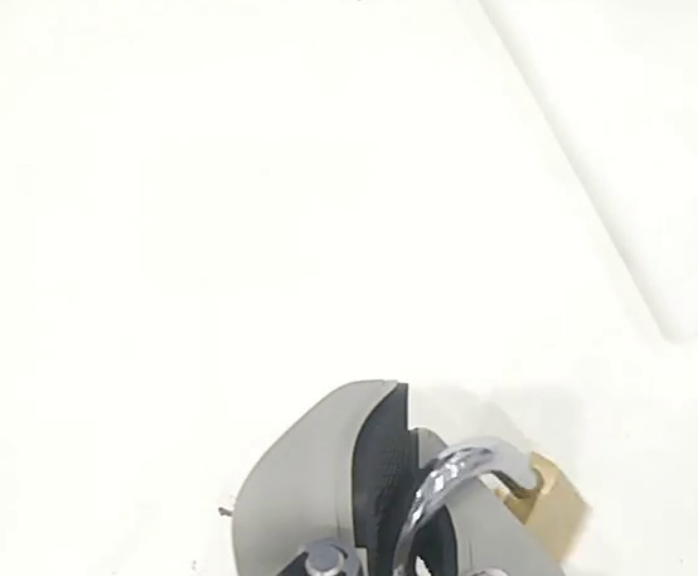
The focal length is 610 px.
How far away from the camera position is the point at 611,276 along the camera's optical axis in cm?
16.8

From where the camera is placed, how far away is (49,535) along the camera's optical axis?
0.174 meters

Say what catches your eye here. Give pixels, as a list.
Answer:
- small brass padlock [553, 509]
- silver shackle [452, 475]

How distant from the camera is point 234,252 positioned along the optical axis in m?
0.184

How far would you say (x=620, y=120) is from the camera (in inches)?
6.95

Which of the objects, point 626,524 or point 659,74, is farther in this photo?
point 659,74

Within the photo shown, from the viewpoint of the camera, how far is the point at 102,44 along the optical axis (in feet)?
0.663

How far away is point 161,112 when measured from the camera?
0.641 ft

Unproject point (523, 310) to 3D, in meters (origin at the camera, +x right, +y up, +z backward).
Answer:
(0.049, -0.006, -0.170)

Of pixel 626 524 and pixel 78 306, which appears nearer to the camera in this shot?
pixel 626 524

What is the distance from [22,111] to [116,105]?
29 mm

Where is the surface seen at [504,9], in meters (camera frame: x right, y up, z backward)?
(0.044, 0.078, -0.188)

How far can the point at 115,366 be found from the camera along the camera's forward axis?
0.597ft

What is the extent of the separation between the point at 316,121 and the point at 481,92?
0.156ft

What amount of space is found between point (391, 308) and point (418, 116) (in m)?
0.055

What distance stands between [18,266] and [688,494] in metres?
0.206

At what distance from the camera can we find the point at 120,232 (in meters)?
0.190

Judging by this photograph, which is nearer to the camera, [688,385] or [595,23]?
[688,385]
